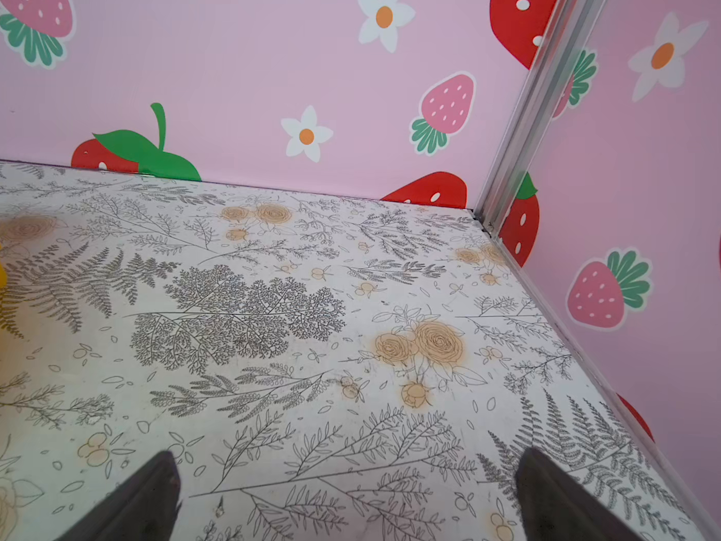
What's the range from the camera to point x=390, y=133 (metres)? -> 0.452 m
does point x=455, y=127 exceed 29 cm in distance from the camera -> yes
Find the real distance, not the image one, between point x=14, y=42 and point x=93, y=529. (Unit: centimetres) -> 48.9 cm
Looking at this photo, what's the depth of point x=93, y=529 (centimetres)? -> 6.5 cm
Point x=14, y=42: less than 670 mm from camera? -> yes
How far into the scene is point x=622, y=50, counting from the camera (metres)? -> 0.347 m
